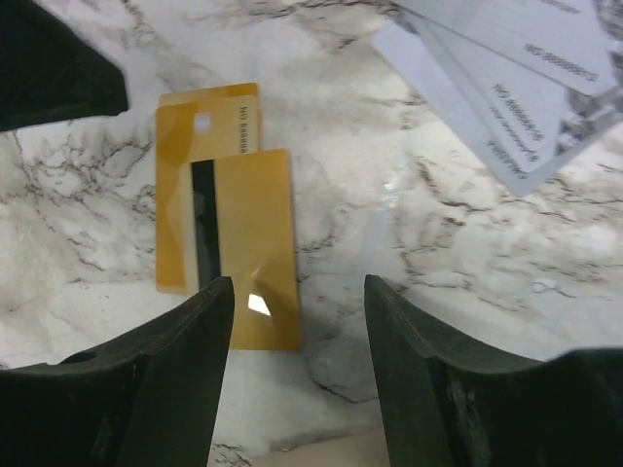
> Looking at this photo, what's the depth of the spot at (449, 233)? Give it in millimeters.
144
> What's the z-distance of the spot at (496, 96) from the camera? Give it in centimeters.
13.8
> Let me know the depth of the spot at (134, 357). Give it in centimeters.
7.4
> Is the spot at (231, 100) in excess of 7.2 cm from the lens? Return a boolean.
True
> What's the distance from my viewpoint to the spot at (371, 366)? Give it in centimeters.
15.3
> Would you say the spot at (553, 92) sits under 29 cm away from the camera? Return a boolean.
True
